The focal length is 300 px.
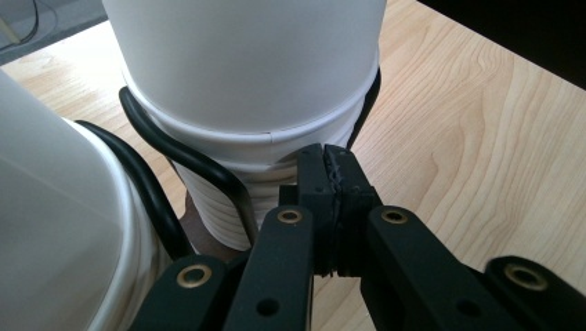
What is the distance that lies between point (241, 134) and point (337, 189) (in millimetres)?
34

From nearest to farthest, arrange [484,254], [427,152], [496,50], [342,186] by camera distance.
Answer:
[342,186]
[484,254]
[427,152]
[496,50]

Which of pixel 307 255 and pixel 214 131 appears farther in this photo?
pixel 214 131

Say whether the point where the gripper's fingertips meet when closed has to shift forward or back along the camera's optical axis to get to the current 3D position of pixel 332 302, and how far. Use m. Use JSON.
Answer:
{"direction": "forward", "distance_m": 0.083}

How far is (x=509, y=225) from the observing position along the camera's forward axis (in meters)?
0.23

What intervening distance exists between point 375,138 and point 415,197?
0.06m

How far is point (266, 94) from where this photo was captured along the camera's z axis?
0.08m

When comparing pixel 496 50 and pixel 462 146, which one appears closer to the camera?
pixel 462 146

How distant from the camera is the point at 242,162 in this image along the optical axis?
0.10 meters

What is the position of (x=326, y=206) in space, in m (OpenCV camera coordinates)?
(0.009, 0.011, 0.079)

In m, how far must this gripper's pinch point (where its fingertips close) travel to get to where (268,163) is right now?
0.03

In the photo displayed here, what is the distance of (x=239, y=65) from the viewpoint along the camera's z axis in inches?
2.88

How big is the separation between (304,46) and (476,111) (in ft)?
0.93

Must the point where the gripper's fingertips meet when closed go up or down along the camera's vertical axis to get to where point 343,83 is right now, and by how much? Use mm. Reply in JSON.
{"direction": "up", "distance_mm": 27}

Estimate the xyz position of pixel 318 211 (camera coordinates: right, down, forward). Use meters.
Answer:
(0.007, 0.012, 0.079)

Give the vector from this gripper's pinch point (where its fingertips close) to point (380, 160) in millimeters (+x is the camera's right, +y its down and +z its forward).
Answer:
(64, -6, 142)

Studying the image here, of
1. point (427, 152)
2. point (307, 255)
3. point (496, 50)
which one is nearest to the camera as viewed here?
point (307, 255)

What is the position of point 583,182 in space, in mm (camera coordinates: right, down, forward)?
(252, 15, 258)

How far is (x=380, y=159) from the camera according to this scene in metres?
0.26

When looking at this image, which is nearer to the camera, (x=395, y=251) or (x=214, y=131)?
(x=395, y=251)

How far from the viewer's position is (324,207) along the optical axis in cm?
7.9

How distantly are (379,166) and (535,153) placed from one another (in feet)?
0.49

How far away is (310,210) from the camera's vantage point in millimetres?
78

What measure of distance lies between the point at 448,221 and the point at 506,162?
90mm

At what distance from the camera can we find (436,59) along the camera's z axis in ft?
1.08

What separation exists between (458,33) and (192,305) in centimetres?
41.6

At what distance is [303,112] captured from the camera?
9.2cm
